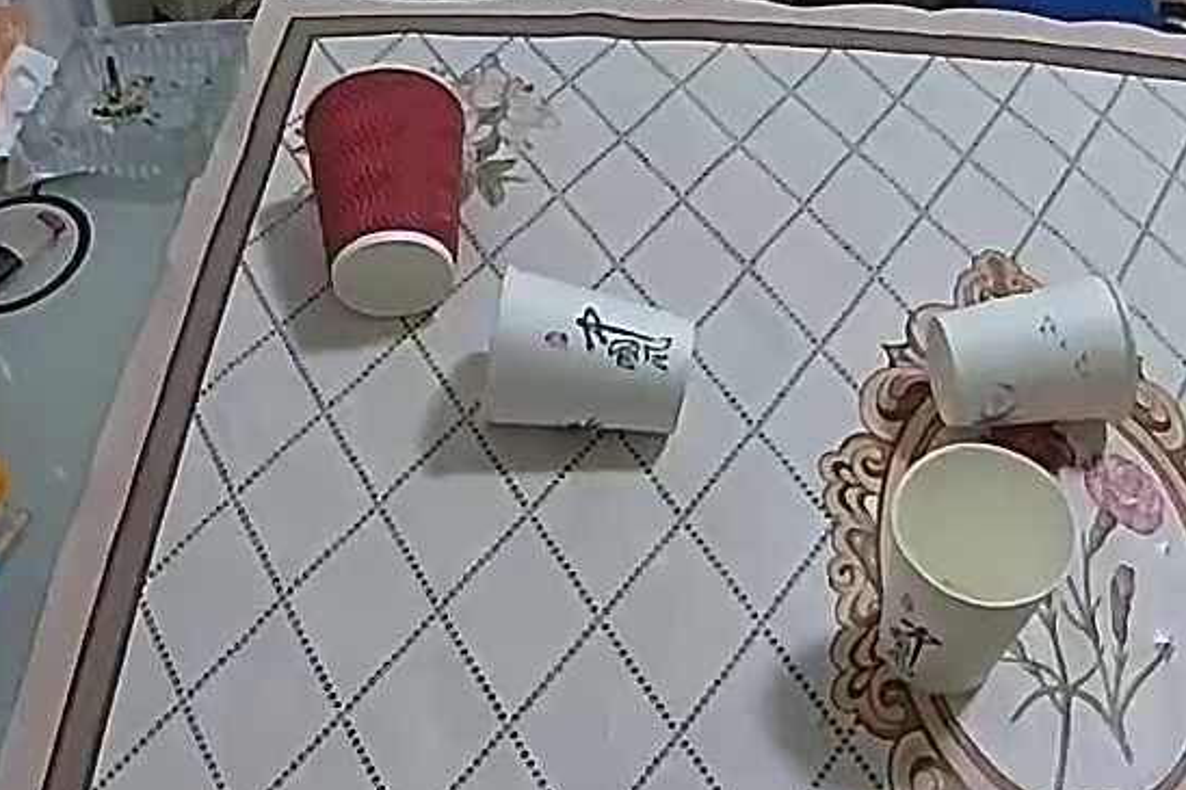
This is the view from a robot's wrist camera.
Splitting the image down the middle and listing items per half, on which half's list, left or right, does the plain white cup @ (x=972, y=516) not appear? Left.
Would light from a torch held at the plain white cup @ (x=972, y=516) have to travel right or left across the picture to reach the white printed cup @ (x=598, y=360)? Left.
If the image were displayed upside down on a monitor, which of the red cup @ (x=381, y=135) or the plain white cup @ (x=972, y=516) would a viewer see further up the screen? The plain white cup.
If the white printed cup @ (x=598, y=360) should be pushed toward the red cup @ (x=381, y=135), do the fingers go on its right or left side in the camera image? Right.
